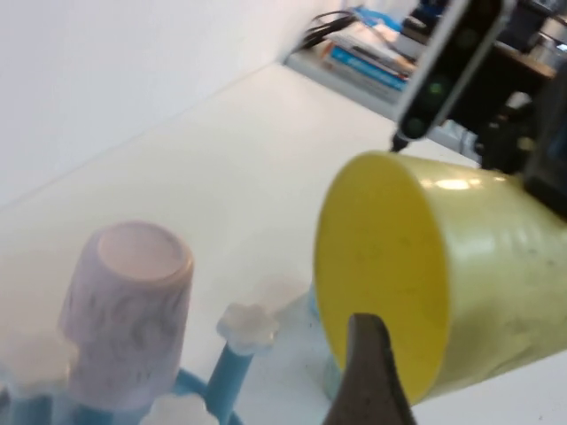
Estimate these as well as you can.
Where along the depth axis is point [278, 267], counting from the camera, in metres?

0.564 m

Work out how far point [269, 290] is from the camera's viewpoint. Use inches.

20.9 in

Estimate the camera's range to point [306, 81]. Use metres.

1.030 m

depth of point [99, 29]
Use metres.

0.495 m

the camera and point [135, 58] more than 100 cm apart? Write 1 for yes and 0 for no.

0

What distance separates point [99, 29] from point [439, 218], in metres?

0.435 m

